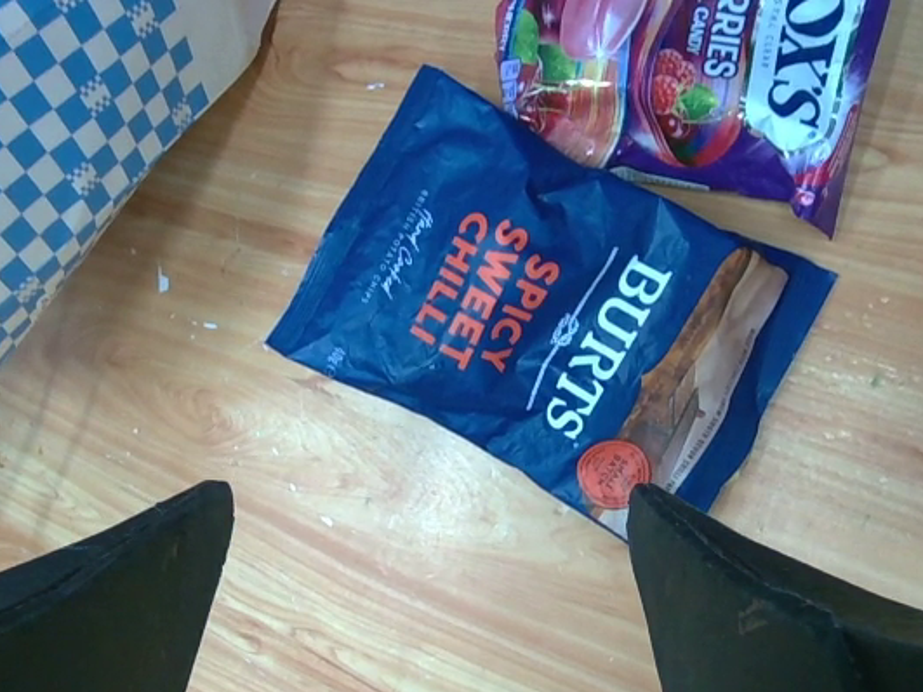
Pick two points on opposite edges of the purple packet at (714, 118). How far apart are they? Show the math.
Actual size: about 12.3 cm
Opposite edges: (522, 118), (857, 118)
Size in the image = 857 - 522 = 335 px
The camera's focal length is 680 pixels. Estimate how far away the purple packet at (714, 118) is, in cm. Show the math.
Depth = focal length * actual size / size in the image = 680 * 12.3 / 335 = 25.0 cm
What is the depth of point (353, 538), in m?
0.341
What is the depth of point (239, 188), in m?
0.361
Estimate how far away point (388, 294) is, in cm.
28.5
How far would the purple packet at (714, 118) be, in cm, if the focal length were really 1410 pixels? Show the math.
Depth = focal length * actual size / size in the image = 1410 * 12.3 / 335 = 51.8 cm
